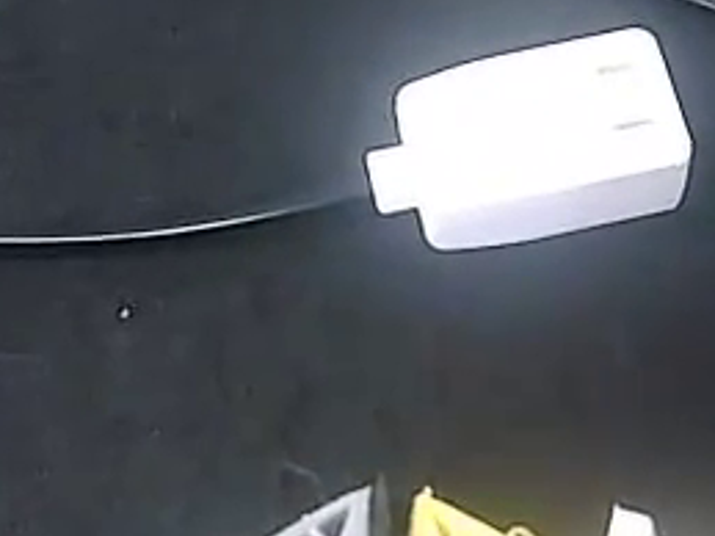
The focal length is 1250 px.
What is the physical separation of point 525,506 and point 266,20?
0.113 m

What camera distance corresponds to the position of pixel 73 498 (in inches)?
8.48

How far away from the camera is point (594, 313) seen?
0.227 metres

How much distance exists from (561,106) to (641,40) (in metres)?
0.021

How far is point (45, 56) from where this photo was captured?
0.848 feet

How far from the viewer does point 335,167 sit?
24.4 cm

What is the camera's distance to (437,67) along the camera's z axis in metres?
0.254

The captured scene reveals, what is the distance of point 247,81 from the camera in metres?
0.254

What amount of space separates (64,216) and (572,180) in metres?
0.094

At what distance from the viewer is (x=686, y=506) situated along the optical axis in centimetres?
20.9

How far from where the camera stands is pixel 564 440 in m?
0.216

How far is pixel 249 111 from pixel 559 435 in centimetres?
8.8

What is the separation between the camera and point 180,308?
23.1 centimetres

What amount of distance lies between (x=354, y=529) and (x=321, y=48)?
6.05 inches

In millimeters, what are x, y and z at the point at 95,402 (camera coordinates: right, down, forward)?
(-45, 23, 223)

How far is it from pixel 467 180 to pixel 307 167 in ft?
0.118

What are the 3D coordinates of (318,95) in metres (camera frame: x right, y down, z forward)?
(-0.007, -0.034, 0.252)

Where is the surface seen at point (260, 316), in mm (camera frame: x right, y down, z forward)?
(-17, 9, 230)
